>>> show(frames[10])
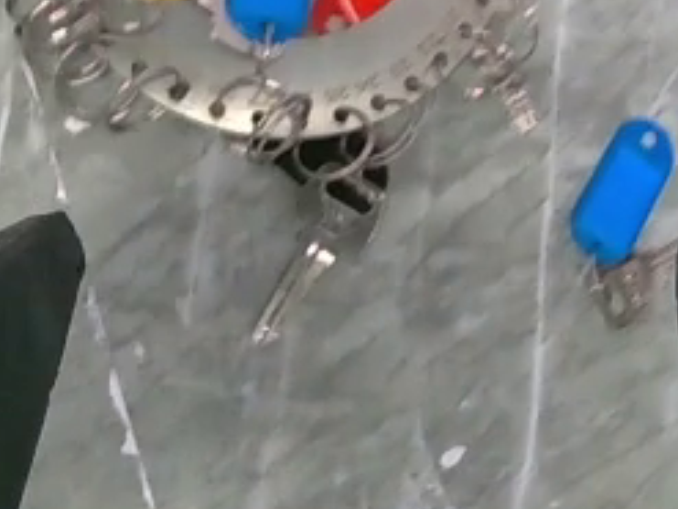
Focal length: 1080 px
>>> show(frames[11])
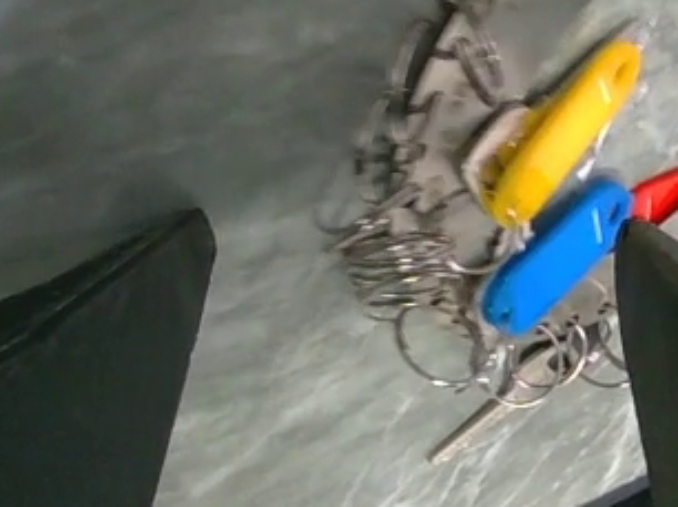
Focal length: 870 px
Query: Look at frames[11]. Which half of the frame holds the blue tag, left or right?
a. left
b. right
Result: b
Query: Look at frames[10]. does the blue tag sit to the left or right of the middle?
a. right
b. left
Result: a
